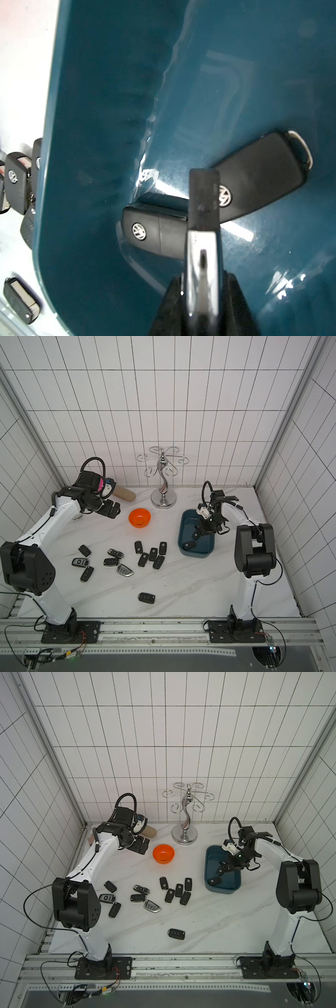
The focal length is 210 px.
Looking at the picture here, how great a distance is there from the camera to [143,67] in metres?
0.124

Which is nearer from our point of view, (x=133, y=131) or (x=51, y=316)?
(x=133, y=131)

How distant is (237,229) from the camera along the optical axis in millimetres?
140

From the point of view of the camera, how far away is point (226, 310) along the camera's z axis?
67 mm

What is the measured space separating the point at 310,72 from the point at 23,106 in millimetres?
249

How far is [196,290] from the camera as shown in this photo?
6.3 centimetres

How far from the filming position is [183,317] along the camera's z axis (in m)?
0.067

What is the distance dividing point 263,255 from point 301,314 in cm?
3.8

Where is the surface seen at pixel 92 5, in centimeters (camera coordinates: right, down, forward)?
(-2.9, -5.9, 8.8)

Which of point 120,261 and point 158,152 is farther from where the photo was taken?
point 120,261

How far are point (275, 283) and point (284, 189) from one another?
0.237 ft

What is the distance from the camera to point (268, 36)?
0.103 meters

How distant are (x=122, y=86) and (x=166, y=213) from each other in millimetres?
82

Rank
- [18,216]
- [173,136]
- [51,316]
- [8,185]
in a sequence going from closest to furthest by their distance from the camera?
[173,136] → [8,185] → [18,216] → [51,316]

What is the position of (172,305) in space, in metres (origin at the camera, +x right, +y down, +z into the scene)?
(0.002, 0.041, 0.068)

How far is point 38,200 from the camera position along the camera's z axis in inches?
4.98

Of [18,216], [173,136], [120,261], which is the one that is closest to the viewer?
[173,136]

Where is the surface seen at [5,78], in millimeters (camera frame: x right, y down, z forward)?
(-155, -81, 234)

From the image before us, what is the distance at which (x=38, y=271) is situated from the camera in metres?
0.153

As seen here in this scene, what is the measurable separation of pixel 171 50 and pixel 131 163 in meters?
0.078

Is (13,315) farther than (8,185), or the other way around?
(13,315)

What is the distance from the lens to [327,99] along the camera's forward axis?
95 millimetres

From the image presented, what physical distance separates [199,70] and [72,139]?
7.9 cm
